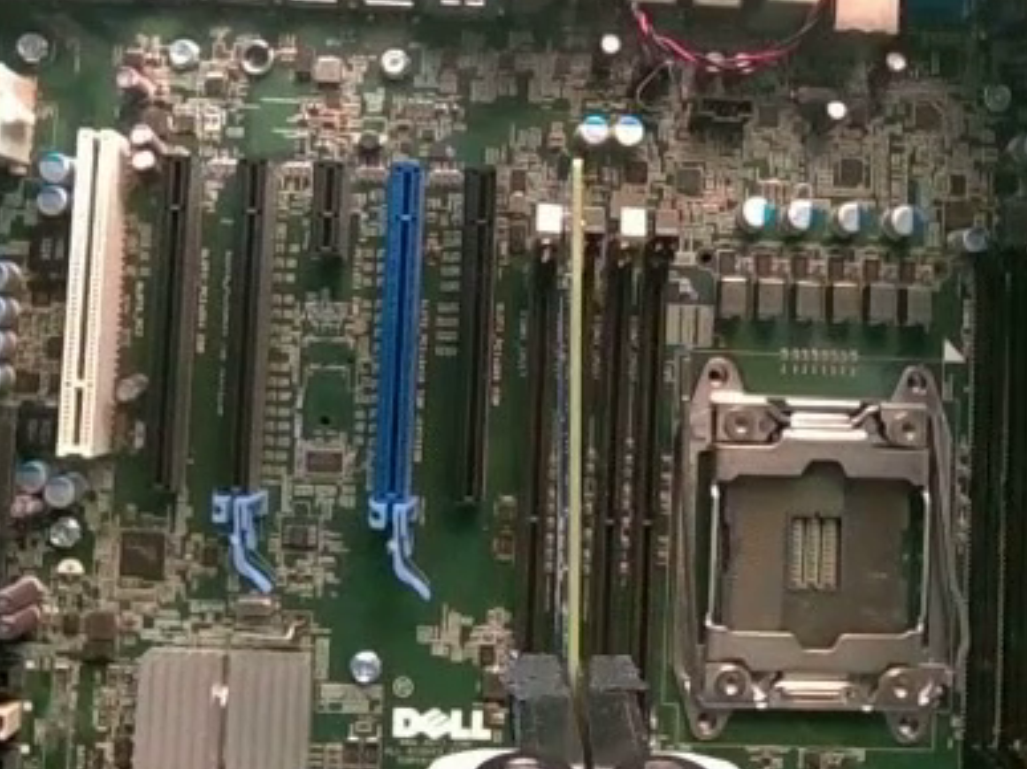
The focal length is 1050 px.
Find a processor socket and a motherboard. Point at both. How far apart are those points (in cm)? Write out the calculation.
Processor socket: pixel (816, 552), depth ~ 28.9 cm
Motherboard: pixel (317, 436), depth ~ 28.8 cm
Offset in the image plane ~ 14.2 cm
Depth offset = 28.9 - 28.8 = 0.1 cm
Distance = sqrt(offset in the image plane**2 + depth offset**2) = sqrt(14.2**2 + 0.1**2) = 14.2 cm
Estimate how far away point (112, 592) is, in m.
0.28
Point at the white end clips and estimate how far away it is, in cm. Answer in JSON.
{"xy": [550, 213], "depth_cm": 27.5}
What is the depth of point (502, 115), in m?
0.29
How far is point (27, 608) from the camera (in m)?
0.28
